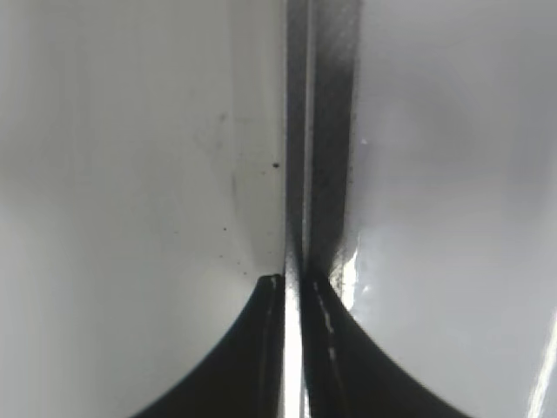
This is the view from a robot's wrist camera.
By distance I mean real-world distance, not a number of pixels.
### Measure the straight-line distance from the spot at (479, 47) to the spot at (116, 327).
120 millimetres

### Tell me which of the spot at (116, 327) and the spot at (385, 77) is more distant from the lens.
The spot at (116, 327)

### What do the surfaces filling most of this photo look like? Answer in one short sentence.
They are plain, pale grey surfaces, with a few small dark specks on the left.

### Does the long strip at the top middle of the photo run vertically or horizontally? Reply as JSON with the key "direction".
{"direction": "vertical"}

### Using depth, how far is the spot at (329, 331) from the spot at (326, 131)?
46 millimetres

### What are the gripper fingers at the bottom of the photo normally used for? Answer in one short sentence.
They are used for grasping and holding things.

